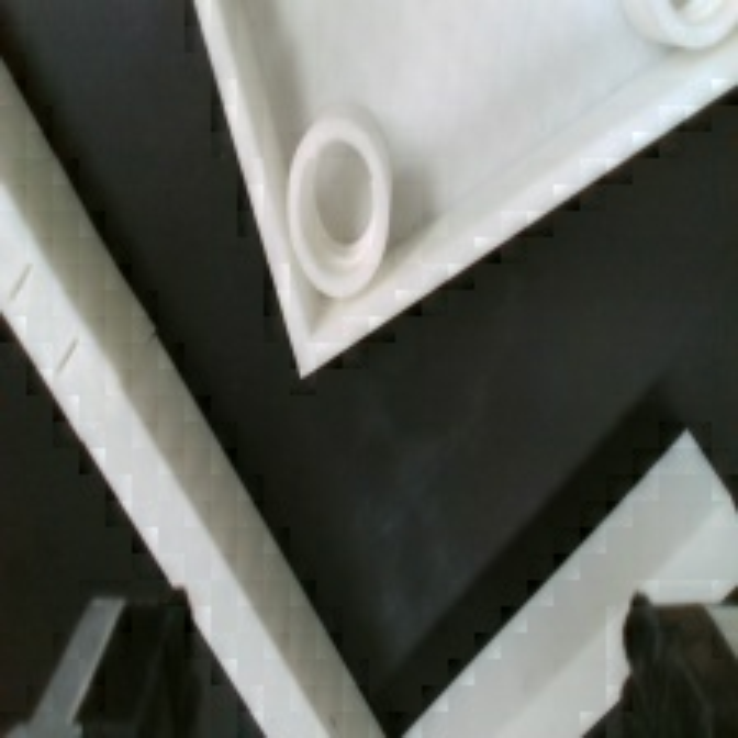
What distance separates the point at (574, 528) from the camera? 21.7 centimetres
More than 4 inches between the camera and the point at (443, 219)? yes
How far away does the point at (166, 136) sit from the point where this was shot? 19.1 centimetres
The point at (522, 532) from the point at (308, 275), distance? 11.2 centimetres
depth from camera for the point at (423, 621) 23.0 centimetres
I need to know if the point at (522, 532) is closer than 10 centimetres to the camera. no
